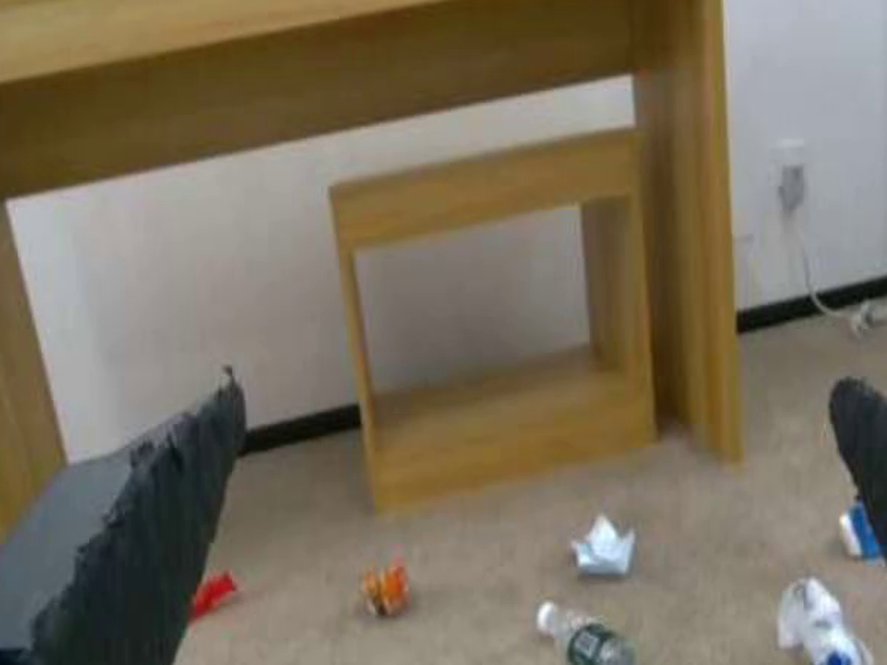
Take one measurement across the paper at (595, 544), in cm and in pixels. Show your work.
Actual size ≈ 9.9 cm
Edges: (572, 543), (633, 548)
Size in pixels = √((633 − 572)² + (548 − 543)²) = 61 px
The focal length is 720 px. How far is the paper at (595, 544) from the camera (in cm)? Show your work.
Distance = focal length × actual size ÷ size in pixels = 720 × 9.9 ÷ 61 = 116.9 cm
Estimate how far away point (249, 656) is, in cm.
106.8
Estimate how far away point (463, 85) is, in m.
1.47
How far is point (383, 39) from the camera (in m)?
1.43
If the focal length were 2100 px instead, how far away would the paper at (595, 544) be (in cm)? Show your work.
Distance = focal length × actual size ÷ size in pixels = 2100 × 9.9 ÷ 61 = 340.8 cm
